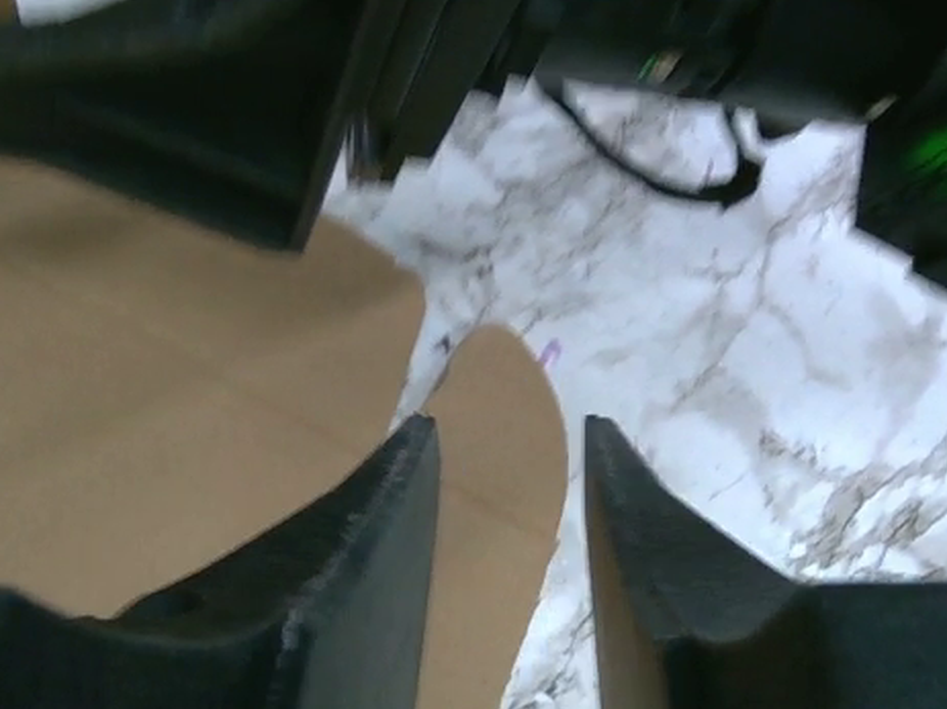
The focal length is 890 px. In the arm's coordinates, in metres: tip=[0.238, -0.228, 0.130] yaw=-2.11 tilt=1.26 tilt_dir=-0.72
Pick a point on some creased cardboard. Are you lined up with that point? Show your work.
Creased cardboard: pixel (23, 393)
Going straight down, the gripper lands at: (313, 518)
Gap right in the picture ~ -0.076 m
Gap up in the picture ~ 0.027 m
Picture right, in the arm's axes = (cos(yaw), sin(yaw)) = (cos(-2.11), sin(-2.11)) = (-0.513, -0.858)
Picture up, in the arm's axes = (-sin(yaw), cos(yaw)) = (0.858, -0.513)
Move = gap right * picture right + gap up * picture up = -0.076 * (-0.513, -0.858) + 0.027 * (0.858, -0.513) = (0.062, 0.051) m
Goal = tip + move = (0.238, -0.228) + (0.062, 0.051) = (0.300, -0.177) m
Distance to move = sqrt(0.062**2 + 0.051**2) = 0.080 m
Lined up (within 0.02 m)? 0.080 >= 0.02, so no
